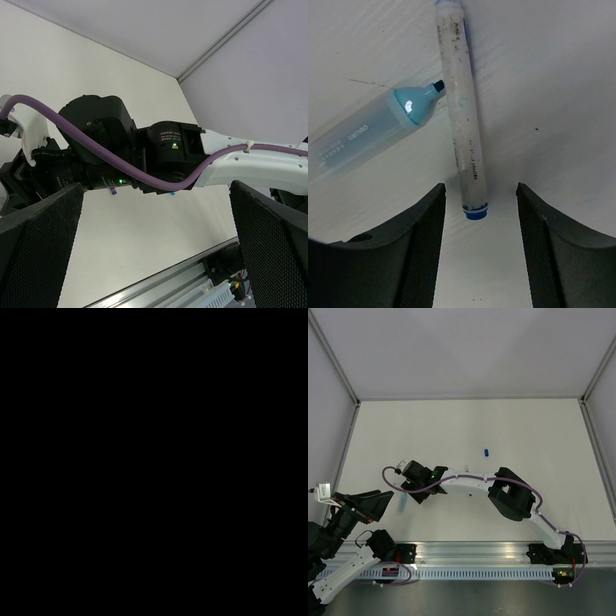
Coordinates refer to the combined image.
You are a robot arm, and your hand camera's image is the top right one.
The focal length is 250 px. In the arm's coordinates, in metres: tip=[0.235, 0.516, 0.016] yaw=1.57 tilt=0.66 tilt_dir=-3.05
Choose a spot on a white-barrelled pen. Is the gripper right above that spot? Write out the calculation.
White-barrelled pen: pixel (462, 109)
Where the gripper would land: (480, 189)
Gap right in the picture ~ -0.008 m
Gap up in the picture ~ 0.047 m
Picture right, in the arm's axes = (cos(yaw), sin(yaw)) = (cos(1.57), sin(1.57)) = (0.001, 1.000)
Picture up, in the arm's axes = (-sin(yaw), cos(yaw)) = (-1.000, 0.001)
Move = gap right * picture right + gap up * picture up = -0.008 * (0.001, 1.000) + 0.047 * (-1.000, 0.001) = (-0.047, -0.008) m
Target = tip + move = (0.235, 0.516) + (-0.047, -0.008) = (0.188, 0.508) m
Distance to move = sqrt((-0.047)**2 + (-0.008)**2) = 0.048 m
Lined up (within 0.02 m)? 0.048 >= 0.02, so no
